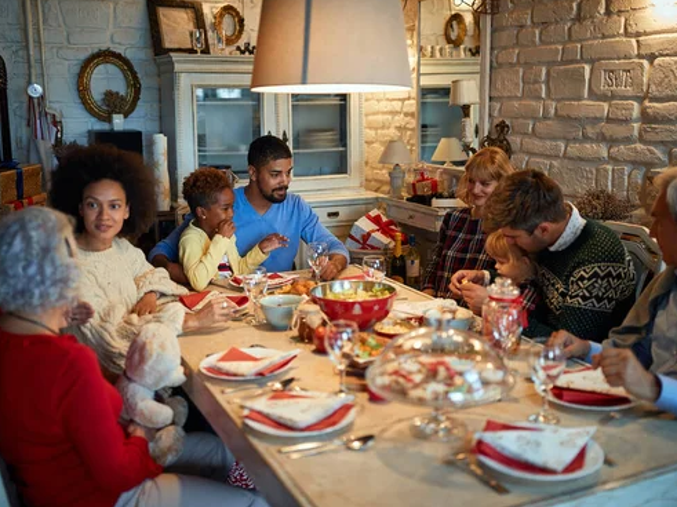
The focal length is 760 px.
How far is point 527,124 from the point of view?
162 inches

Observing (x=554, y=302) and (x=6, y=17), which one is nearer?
(x=554, y=302)

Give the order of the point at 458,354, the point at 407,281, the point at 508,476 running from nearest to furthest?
the point at 508,476, the point at 458,354, the point at 407,281

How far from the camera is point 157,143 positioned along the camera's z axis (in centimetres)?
495

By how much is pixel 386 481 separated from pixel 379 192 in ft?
14.3

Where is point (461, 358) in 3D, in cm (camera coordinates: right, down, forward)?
(26, 22, 160)

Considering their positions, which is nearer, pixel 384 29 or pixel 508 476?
pixel 508 476

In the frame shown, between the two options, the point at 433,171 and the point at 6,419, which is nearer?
the point at 6,419

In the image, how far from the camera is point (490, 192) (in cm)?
306

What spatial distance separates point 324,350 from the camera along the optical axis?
82.5 inches

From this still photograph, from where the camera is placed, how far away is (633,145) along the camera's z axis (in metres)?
3.47

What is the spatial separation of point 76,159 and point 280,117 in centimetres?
288

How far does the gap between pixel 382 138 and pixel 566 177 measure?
79.7 inches

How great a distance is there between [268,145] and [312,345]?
1.46m

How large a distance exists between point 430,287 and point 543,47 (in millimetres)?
1552

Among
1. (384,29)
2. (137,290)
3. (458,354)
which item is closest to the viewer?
(458,354)

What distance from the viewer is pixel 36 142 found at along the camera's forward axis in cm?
476

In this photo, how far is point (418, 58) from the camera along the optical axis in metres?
5.03

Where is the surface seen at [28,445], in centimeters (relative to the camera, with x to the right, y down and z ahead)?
(-65, 40, 158)

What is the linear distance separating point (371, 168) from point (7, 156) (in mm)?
2538

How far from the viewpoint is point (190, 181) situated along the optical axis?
10.2 feet

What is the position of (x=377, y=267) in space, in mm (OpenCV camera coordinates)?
(134, 50, 2645)

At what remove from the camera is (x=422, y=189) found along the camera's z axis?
479 cm
